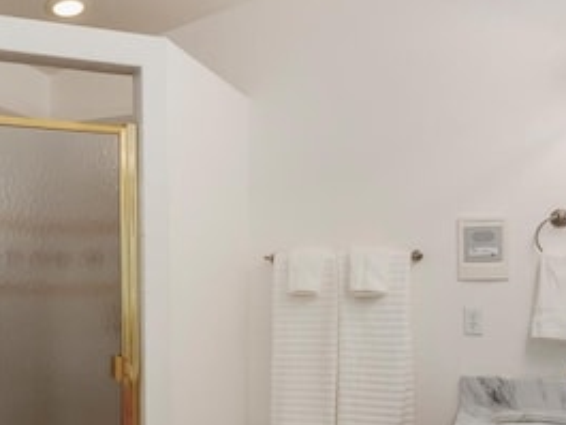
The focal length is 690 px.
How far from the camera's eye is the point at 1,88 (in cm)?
297

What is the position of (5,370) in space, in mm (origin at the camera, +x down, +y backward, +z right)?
(513, -2088, -906)

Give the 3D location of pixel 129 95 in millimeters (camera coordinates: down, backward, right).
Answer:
(-551, -3252, -734)

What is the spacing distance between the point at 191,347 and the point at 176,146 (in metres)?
0.72

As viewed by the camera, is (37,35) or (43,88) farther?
(43,88)

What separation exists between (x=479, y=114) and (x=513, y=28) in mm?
324

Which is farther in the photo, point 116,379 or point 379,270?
point 379,270

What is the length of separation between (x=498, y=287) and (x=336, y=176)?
0.76m

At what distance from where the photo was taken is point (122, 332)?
226cm

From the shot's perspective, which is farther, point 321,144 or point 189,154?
point 321,144

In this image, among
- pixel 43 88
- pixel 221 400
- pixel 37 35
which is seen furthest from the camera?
pixel 43 88

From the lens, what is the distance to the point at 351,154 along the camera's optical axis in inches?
117

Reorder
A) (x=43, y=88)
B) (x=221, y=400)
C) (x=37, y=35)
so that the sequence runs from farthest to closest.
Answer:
(x=43, y=88), (x=221, y=400), (x=37, y=35)

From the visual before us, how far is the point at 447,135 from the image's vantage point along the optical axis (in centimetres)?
290

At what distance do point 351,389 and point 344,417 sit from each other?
0.37ft

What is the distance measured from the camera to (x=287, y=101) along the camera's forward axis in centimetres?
305

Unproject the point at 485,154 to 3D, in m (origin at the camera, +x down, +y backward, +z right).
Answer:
(-0.20, -2.85, 0.74)

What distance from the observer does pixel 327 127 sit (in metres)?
3.00

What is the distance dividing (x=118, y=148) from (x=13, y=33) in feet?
1.62

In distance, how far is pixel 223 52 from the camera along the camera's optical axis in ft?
10.3

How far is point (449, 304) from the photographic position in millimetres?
2822

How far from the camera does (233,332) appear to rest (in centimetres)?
282

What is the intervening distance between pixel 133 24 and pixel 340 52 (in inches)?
35.9
